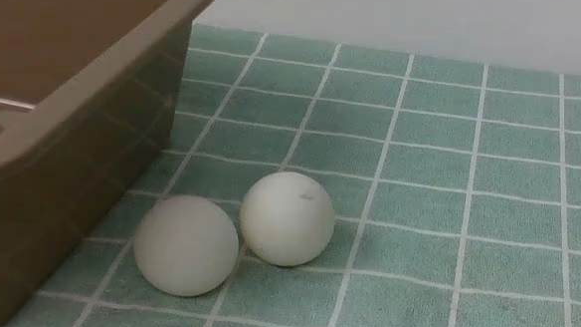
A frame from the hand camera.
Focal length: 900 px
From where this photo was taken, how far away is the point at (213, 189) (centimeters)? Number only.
45.3
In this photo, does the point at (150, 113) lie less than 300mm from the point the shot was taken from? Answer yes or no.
No.
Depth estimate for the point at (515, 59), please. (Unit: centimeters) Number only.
59.2
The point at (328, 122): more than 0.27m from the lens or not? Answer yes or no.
Yes.
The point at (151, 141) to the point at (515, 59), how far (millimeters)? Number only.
261
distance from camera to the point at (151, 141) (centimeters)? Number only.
45.5
